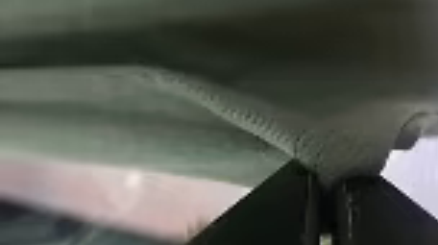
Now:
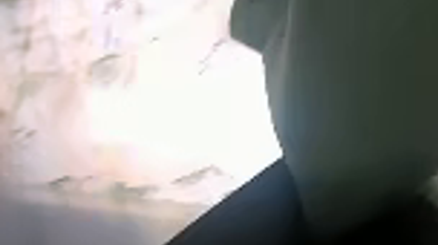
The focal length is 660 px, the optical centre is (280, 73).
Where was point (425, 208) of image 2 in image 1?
on the gripper
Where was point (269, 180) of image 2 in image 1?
on the gripper
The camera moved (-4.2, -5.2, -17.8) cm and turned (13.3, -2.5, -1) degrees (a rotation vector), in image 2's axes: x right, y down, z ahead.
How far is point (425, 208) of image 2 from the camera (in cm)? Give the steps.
Match in image 1: it moves with the camera, so can't triangulate
Estimated depth ≈ 12.5 cm
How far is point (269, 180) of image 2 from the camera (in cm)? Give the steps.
Match in image 1: it moves with the camera, so can't triangulate
Estimated depth ≈ 14.2 cm
